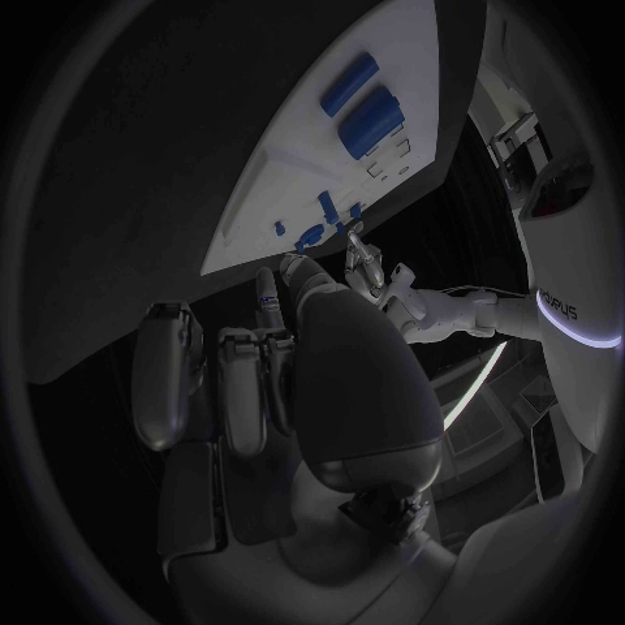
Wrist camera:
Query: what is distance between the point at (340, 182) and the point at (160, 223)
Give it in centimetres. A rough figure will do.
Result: about 23 centimetres
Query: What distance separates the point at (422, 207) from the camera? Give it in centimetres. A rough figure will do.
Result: about 100 centimetres
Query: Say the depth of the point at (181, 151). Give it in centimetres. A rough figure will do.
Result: about 9 centimetres
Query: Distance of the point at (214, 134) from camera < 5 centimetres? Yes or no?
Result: no
